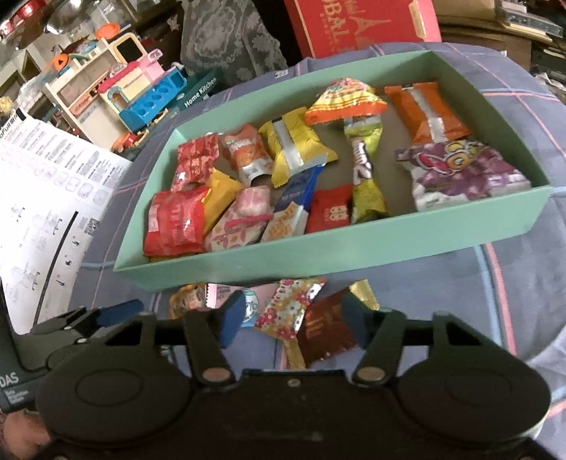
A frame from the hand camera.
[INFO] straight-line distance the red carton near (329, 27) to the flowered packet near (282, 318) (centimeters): 60.1
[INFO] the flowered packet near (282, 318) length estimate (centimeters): 4.6
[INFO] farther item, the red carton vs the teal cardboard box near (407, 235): red carton
